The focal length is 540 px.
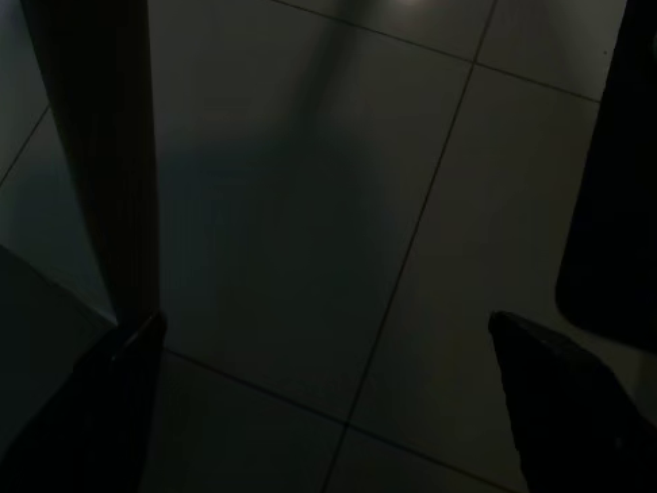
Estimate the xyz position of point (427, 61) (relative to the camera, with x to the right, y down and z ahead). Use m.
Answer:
(0.154, -0.289, 0.868)

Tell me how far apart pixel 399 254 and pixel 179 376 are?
13.24 inches

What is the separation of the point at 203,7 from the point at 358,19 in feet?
0.82

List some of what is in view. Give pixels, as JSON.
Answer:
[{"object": "table leg", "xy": [93, 131]}]

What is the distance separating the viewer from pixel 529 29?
0.90m

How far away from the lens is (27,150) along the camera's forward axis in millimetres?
780

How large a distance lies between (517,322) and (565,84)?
2.857 feet

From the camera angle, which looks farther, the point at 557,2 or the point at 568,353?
the point at 557,2

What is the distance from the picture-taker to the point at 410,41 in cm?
87.8

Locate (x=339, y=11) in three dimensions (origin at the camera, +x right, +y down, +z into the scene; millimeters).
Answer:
(17, -379, 887)

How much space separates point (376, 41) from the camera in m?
0.88

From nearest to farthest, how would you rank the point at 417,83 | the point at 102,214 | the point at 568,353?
the point at 568,353, the point at 102,214, the point at 417,83

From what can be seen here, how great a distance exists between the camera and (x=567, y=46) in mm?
890

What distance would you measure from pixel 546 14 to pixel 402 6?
235 mm

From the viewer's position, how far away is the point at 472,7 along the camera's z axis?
90.5 cm

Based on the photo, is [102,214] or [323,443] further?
[323,443]

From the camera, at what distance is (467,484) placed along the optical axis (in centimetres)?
65.4

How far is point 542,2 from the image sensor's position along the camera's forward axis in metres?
0.92
